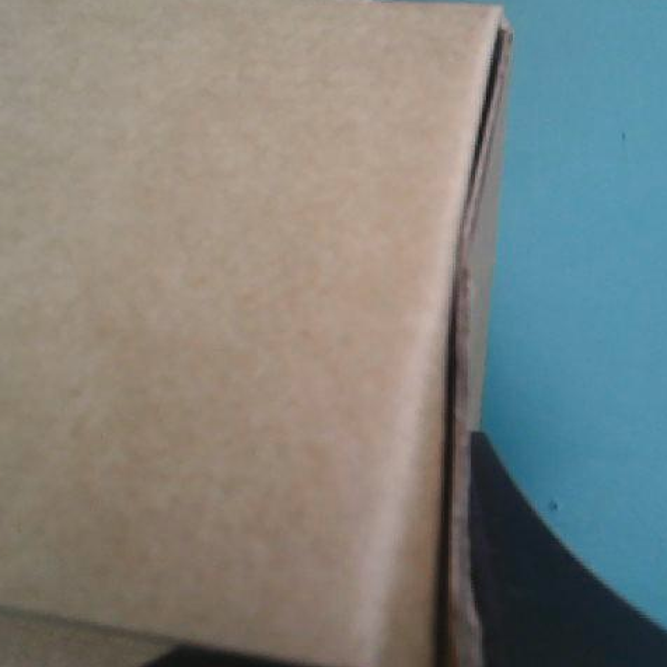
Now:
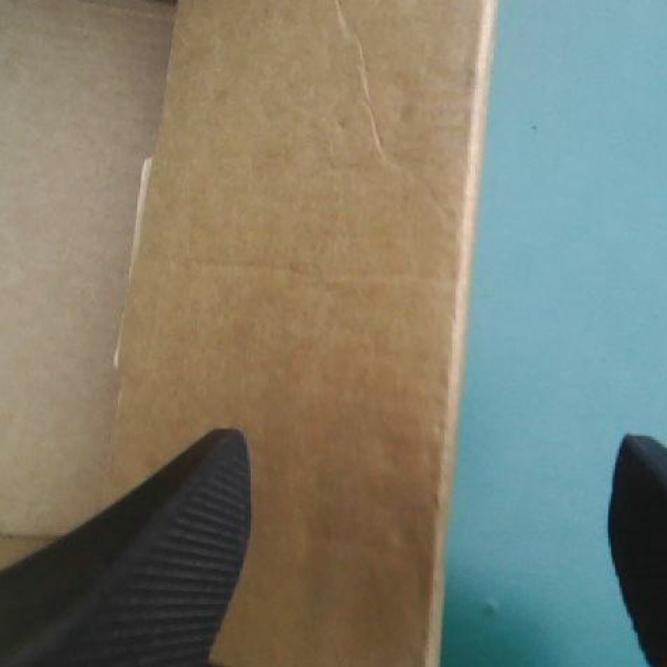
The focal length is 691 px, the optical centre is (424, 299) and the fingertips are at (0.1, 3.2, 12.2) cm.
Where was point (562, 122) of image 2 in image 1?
[648, 131]
